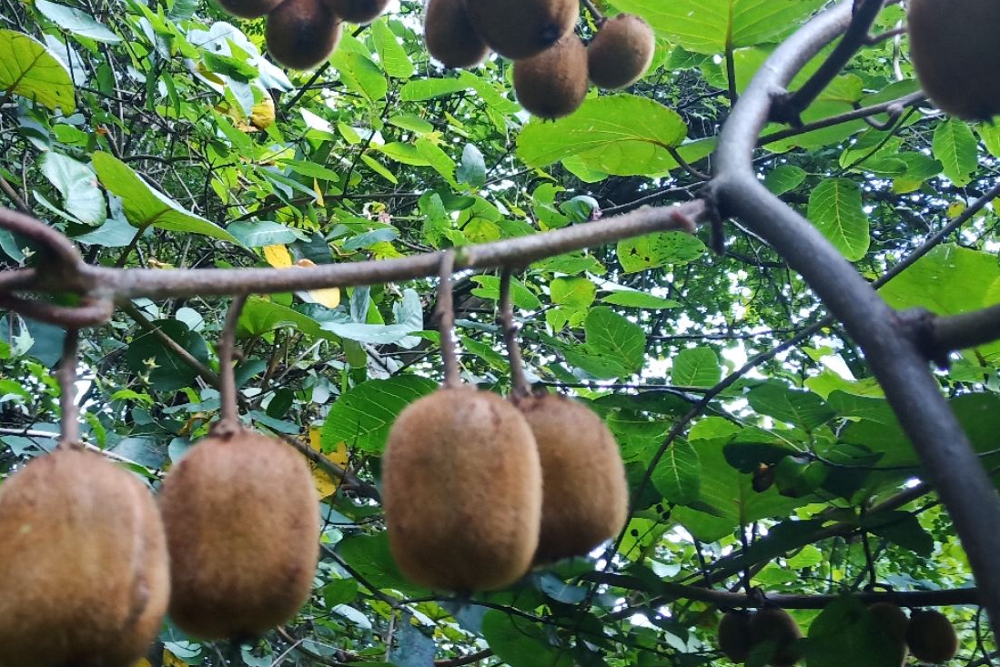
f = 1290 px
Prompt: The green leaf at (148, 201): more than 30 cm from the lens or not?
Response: yes

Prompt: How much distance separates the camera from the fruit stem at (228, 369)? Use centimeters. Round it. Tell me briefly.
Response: I'd estimate 31 cm.

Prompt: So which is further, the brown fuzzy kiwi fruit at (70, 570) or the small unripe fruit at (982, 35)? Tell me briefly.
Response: Looks like the small unripe fruit.

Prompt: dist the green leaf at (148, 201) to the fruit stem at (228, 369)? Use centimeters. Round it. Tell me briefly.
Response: Somewhere around 31 cm.

